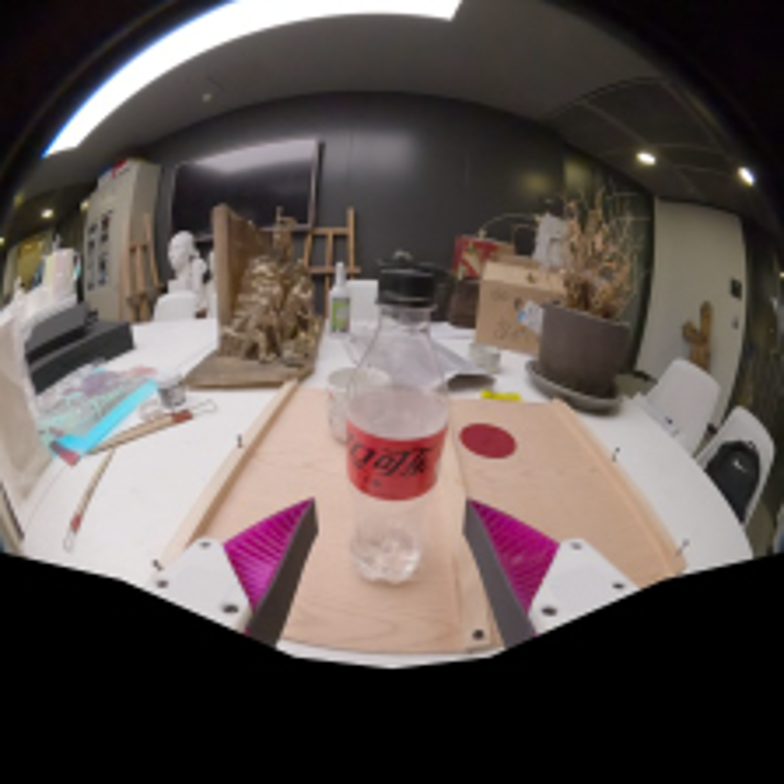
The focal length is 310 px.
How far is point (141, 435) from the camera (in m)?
0.368
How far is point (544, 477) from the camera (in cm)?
37.1
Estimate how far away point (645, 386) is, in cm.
277.0
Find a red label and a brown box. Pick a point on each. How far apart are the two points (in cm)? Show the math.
Red label: at (390, 470), depth ≈ 16.6 cm
Brown box: at (509, 285), depth ≈ 83.9 cm
Difference across the image ≈ 50.3 cm
Depth difference = 83.9 − 16.6 = 67.3 cm
Distance = √(difference across the image² + depth difference²) = √(50.3² + 67.3²) = 84.0 cm
